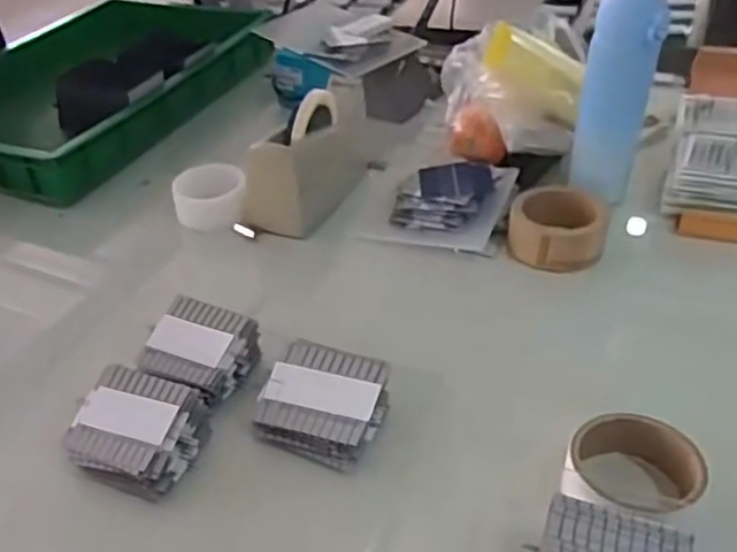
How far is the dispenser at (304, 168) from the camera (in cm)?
85.6
